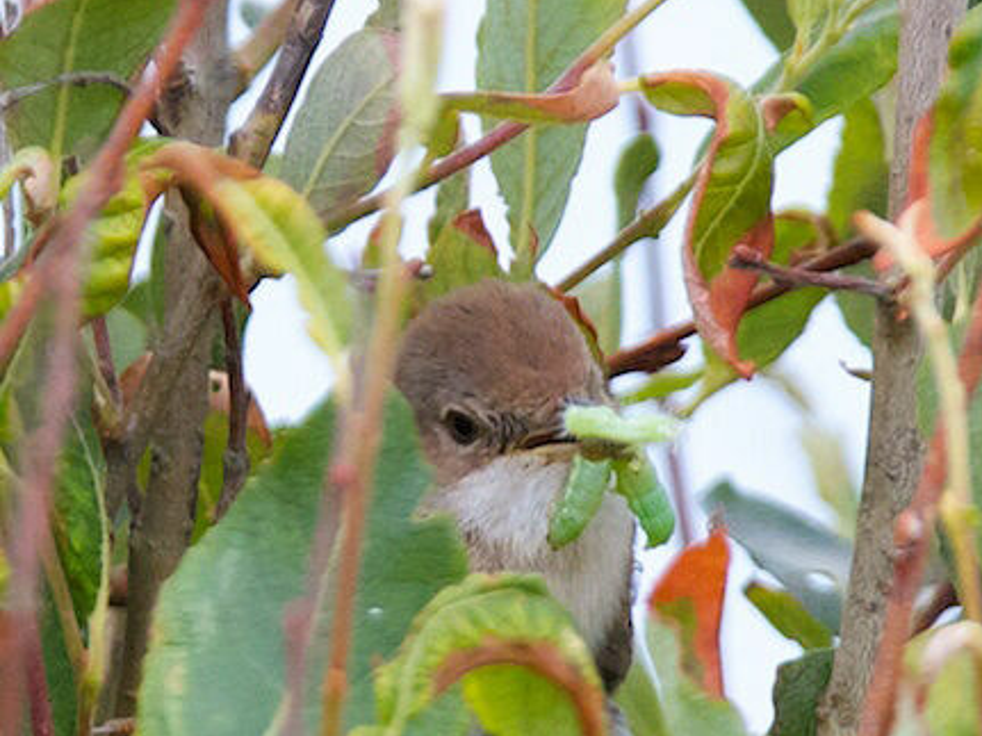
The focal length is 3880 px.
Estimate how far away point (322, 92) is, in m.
0.714
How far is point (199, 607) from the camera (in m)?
0.550
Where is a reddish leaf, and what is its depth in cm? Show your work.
Position in the image: (723, 201)
Opposite edges: (714, 76), (734, 370)
Apparent size = √((734 - 714)² + (370 - 76)²) = 295 px
Physical size ≈ 4.9 cm
Depth = focal length · physical size / apparent size = 3880 · 4.9 / 295 = 64.4 cm
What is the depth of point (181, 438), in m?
0.707
